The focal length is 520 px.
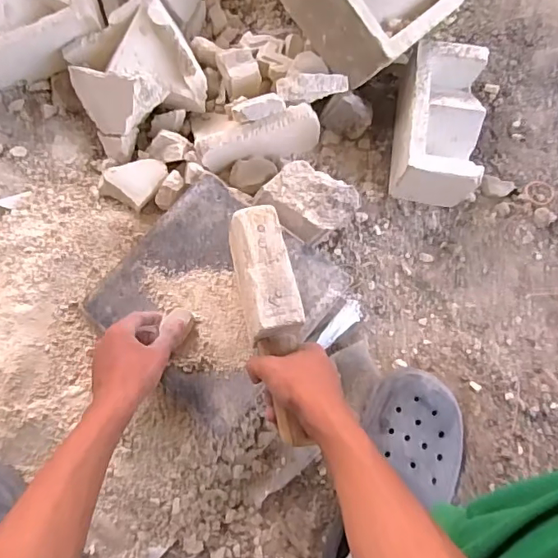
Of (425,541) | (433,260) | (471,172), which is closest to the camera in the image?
(425,541)

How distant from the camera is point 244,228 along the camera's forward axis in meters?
0.548

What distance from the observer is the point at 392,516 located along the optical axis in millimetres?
383

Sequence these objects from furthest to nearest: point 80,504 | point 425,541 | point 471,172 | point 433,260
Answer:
point 433,260 > point 471,172 > point 80,504 > point 425,541

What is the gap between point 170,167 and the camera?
2.348ft

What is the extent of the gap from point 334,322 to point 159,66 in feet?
1.403

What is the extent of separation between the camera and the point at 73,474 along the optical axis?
0.405 m

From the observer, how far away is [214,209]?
2.191 ft

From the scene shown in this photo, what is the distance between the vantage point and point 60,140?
0.755 meters

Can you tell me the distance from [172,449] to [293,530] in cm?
17.3

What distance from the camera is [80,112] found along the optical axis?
0.769 m

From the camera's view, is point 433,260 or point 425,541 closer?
point 425,541

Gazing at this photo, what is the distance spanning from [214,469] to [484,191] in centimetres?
52.3

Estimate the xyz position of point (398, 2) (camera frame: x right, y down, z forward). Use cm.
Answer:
(16.1, -37.7, 69.5)

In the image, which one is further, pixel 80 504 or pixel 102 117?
pixel 102 117

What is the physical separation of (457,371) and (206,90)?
1.706 feet

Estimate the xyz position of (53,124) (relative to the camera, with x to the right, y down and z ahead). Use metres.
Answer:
(-0.349, -0.239, 0.764)

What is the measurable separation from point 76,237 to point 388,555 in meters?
0.516

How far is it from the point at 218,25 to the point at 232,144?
0.271 meters

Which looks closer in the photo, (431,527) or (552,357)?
(431,527)

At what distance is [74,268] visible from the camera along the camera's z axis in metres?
0.653

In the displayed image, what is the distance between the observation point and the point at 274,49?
2.544 feet

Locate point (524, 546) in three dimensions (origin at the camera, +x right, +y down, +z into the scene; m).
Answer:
(0.174, 0.189, 0.390)
